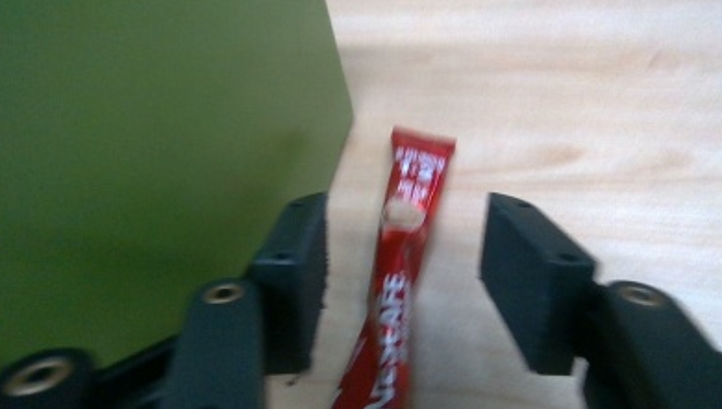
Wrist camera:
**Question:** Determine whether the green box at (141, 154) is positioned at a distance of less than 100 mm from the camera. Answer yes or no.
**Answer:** yes

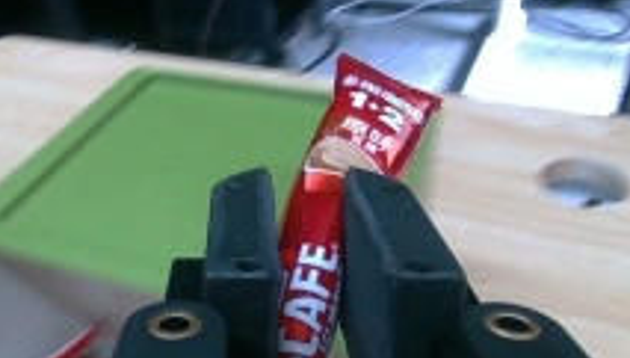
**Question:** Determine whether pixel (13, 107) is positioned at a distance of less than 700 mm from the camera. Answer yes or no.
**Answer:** yes

